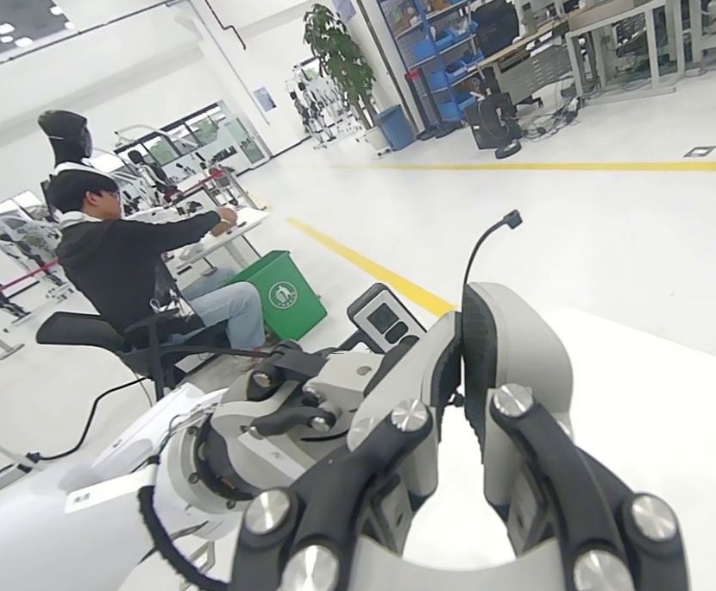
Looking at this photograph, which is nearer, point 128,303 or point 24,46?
point 128,303

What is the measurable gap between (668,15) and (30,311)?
736.0cm

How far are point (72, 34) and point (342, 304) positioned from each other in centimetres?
614.0

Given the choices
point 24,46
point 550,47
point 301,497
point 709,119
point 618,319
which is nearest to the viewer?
point 301,497

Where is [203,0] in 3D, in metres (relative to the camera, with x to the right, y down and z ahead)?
(-2.068, -4.250, 6.512)

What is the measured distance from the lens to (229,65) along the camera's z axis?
22.147 feet

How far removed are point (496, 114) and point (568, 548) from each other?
3.934 meters

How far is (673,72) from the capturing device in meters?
2.701

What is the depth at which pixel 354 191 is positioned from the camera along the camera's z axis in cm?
476.8

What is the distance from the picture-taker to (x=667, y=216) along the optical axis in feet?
4.911

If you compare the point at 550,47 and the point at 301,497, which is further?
the point at 550,47

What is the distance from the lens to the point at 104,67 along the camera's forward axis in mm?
6458

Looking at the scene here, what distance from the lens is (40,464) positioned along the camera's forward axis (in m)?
2.938

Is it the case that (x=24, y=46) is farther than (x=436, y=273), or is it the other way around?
(x=24, y=46)

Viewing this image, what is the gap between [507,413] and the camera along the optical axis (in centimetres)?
7.7

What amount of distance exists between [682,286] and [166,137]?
22.914 feet

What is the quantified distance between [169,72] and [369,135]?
3091mm

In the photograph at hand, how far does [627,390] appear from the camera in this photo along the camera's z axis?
0.358 meters

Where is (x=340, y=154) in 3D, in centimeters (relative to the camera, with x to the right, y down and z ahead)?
(-18.5, -220.5, 640.8)

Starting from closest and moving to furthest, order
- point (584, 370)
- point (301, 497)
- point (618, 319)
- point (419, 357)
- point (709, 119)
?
1. point (301, 497)
2. point (419, 357)
3. point (584, 370)
4. point (618, 319)
5. point (709, 119)

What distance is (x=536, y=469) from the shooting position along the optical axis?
68 mm

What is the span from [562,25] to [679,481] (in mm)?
4252

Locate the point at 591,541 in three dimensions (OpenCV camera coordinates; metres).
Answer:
(0.037, 0.040, 0.053)
